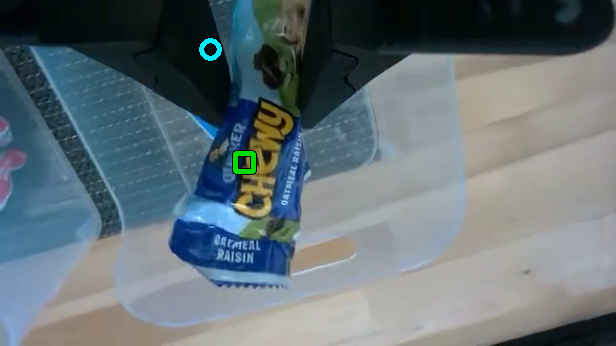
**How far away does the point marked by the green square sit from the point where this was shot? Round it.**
~8 cm

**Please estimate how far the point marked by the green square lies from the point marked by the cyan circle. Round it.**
~3 cm

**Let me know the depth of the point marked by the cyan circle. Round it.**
~8 cm

